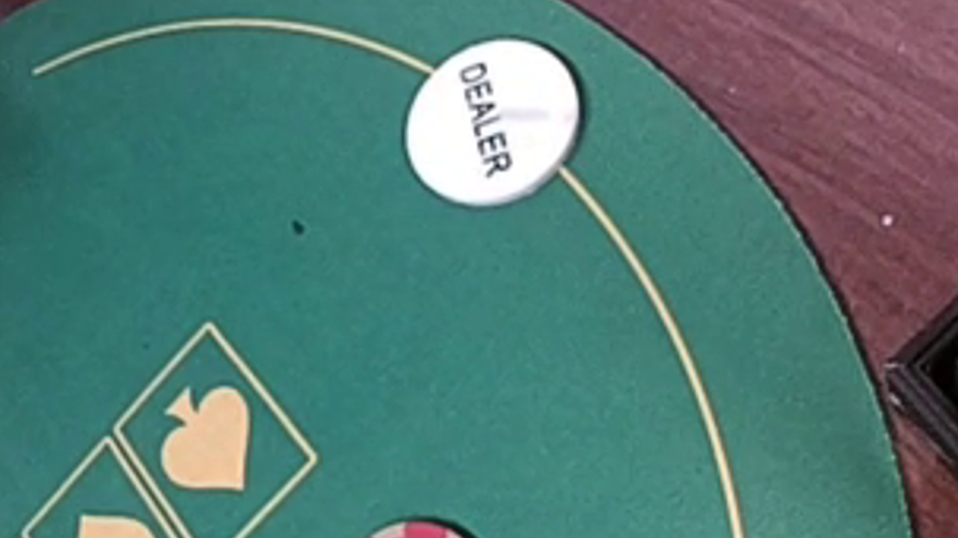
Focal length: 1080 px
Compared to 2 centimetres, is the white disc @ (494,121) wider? yep
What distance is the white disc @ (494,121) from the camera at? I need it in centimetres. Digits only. 26.9
